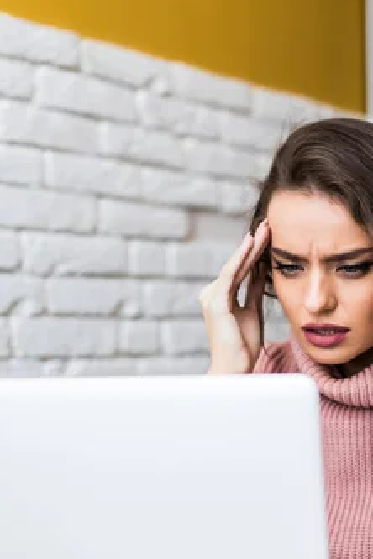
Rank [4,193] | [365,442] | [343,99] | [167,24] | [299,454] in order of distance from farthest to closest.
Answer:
[343,99]
[167,24]
[4,193]
[365,442]
[299,454]

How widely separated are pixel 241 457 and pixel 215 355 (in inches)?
40.5

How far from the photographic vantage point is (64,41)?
2.58m

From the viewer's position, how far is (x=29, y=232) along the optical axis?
2.49 m

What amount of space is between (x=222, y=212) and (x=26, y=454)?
195 cm

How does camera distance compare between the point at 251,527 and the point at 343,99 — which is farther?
the point at 343,99

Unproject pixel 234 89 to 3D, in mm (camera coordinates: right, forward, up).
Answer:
(108, 3081, 428)

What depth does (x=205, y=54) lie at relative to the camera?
9.91 feet

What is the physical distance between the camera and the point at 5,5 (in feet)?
8.11

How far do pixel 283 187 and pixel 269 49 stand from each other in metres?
1.47

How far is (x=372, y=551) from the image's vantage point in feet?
5.58

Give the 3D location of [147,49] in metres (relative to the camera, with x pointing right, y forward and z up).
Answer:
(-0.08, 2.84, 0.48)

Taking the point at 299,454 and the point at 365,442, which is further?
the point at 365,442

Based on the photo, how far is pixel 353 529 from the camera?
1.73 m

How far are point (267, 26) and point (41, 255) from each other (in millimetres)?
1043

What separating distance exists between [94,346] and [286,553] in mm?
1616

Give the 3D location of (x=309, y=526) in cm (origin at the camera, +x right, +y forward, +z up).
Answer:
(9, 103, -19)

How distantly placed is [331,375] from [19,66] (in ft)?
3.10

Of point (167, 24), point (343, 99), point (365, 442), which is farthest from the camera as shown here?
point (343, 99)

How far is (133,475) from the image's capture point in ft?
3.56

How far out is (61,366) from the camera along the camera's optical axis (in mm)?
2560

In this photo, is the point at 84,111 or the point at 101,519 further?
the point at 84,111

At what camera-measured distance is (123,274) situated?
108 inches
